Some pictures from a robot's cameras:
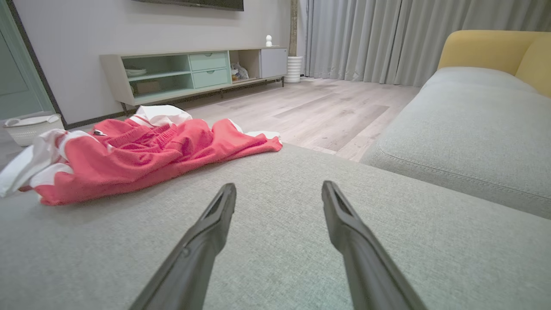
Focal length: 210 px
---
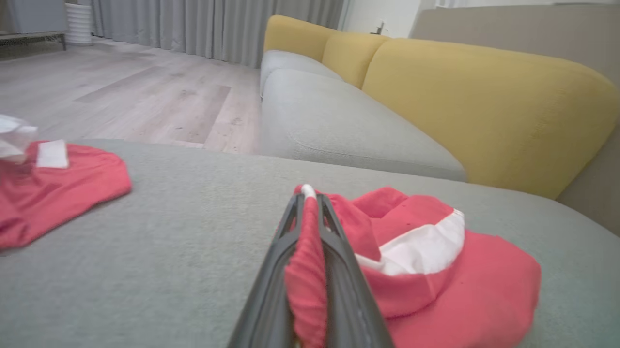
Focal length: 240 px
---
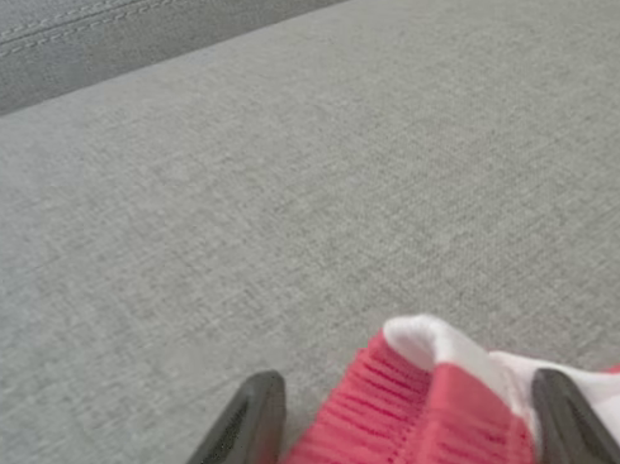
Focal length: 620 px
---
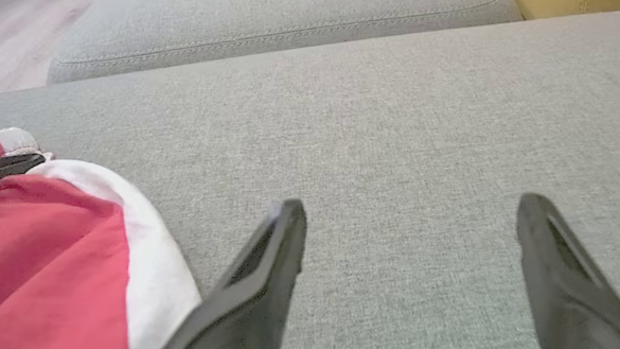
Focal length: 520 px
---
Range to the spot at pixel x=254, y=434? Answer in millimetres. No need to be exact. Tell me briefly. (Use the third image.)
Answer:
Close to 89 mm.
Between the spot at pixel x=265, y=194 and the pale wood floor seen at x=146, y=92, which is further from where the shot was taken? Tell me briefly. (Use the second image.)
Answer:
The pale wood floor seen at x=146, y=92.
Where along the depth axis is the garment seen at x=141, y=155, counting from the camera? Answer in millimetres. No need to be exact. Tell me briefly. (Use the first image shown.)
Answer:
Around 243 mm.
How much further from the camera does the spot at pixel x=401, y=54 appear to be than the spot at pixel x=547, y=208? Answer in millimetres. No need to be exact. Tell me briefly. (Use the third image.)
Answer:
Around 70 mm deeper.
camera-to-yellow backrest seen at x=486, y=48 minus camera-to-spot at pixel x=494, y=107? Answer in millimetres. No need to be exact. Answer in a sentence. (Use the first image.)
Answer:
The yellow backrest seen at x=486, y=48 is 1179 mm farther back.
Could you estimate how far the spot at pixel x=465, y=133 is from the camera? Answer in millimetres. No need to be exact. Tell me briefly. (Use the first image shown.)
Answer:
446 mm or so.
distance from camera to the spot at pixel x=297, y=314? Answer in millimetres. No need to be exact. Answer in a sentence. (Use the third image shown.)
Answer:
That's 128 mm.
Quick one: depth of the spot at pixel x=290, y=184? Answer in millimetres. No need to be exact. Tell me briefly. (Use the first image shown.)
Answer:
Maybe 263 mm.
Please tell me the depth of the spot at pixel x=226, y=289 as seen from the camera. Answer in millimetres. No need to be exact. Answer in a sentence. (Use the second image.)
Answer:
I'd say 170 mm.
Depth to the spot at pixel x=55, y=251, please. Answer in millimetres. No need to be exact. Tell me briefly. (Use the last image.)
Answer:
Close to 232 mm.
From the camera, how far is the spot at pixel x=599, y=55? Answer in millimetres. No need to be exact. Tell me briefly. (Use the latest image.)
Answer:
324 mm, roughly.
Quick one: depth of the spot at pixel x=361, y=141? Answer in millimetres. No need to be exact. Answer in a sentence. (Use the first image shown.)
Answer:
That's 1302 mm.
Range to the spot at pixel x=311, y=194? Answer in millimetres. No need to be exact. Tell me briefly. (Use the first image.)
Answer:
242 mm from the camera.
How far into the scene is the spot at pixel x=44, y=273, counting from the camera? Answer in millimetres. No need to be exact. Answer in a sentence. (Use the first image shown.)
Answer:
It's 170 mm away.
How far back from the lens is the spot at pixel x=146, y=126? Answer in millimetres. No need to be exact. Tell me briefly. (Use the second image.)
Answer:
Roughly 1139 mm from the viewpoint.
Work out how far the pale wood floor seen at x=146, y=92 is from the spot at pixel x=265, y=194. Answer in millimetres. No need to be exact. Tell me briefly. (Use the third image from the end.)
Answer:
Looks like 1749 mm.
